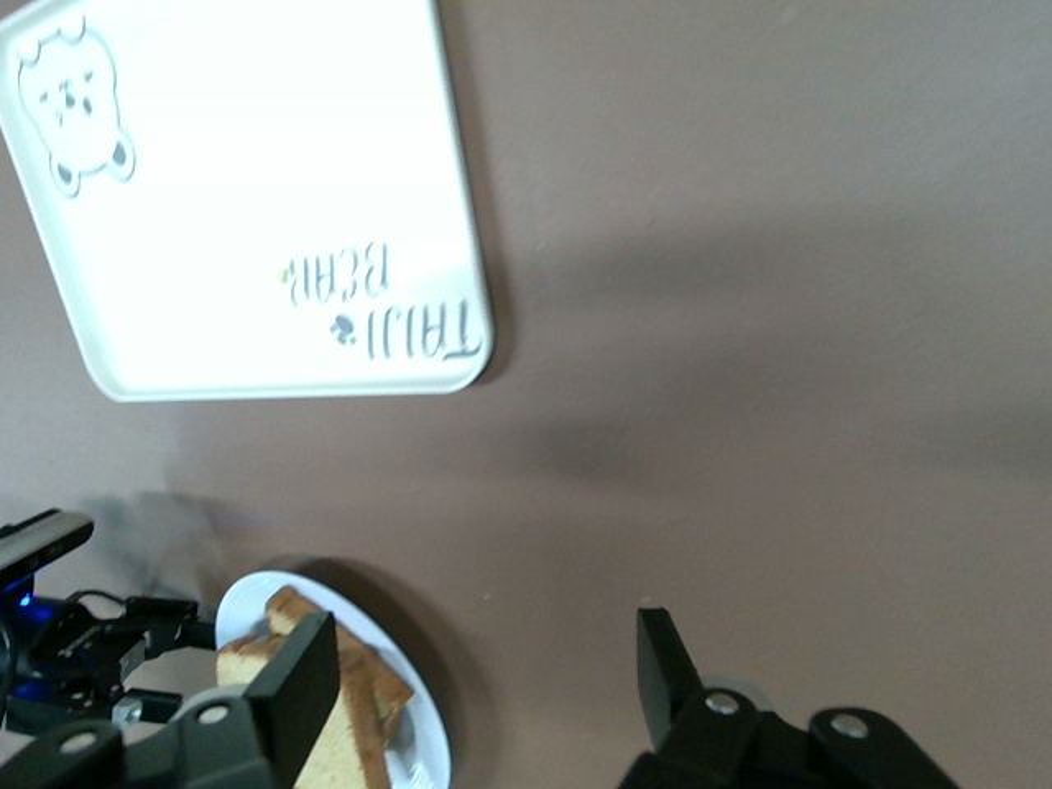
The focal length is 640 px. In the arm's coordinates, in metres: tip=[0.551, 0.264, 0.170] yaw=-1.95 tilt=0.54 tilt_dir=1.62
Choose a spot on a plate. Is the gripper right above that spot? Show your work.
Plate: at (418, 755)
Going straight down, the gripper lands at: (674, 416)
Offset right in the image ≈ -0.155 m
Offset up in the image ≈ -0.267 m
Image right, in the arm's axes = (cos(yaw), sin(yaw)) = (cos(-1.95), sin(-1.95)) = (-0.370, -0.929)
Image up, in the arm's axes = (-sin(yaw), cos(yaw)) = (0.929, -0.370)
Move = offset right · image right + offset up · image up = -0.155 · (-0.370, -0.929) + (-0.267) · (0.929, -0.370) = (-0.191, 0.243) m
New position = tip + move = (0.551, 0.264) + (-0.191, 0.243) = (0.360, 0.507) m
Distance to move = √((-0.191)² + 0.243²) = 0.309 m
Lined up (within 0.02 m)? 0.309 ≥ 0.02, so no
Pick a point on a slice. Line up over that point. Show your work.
Slice: at (346, 760)
Going straight down, the gripper lands at: (674, 416)
Offset right in the image ≈ -0.170 m
Offset up in the image ≈ -0.230 m
Image right, in the arm's axes = (cos(yaw), sin(yaw)) = (cos(-1.95), sin(-1.95)) = (-0.370, -0.929)
Image up, in the arm's axes = (-sin(yaw), cos(yaw)) = (0.929, -0.370)
Move = offset right · image right + offset up · image up = -0.170 · (-0.370, -0.929) + (-0.230) · (0.929, -0.370) = (-0.151, 0.243) m
New position = tip + move = (0.551, 0.264) + (-0.151, 0.243) = (0.400, 0.507) m
Distance to move = √((-0.151)² + 0.243²) = 0.286 m
Lined up before the move (within 0.02 m)? 0.286 ≥ 0.02, so no
